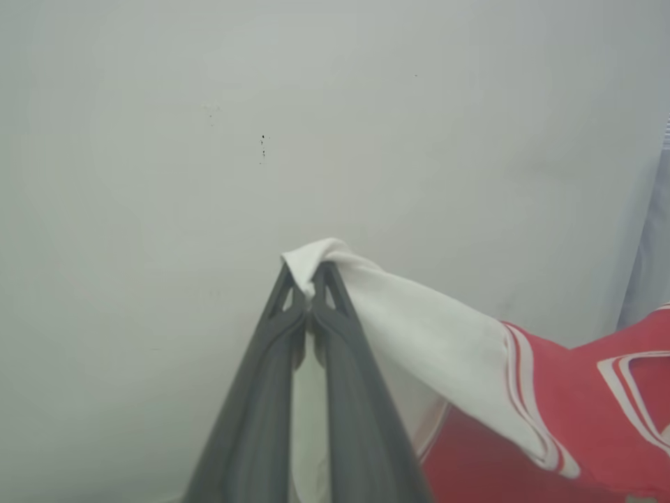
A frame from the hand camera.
[INFO] measured depth of the spot at pixel 665,144: 87.5 cm
[INFO] sensor-to-pale wall at pixel 86,174 distance: 47.6 cm
[INFO] the spot at pixel 424,267 distance from lens: 74.0 cm
[INFO] the spot at pixel 166,358 depth estimate: 58.1 cm
[INFO] sensor-to-spot at pixel 278,108 distance: 55.6 cm
[INFO] camera depth of the spot at pixel 102,354: 54.1 cm
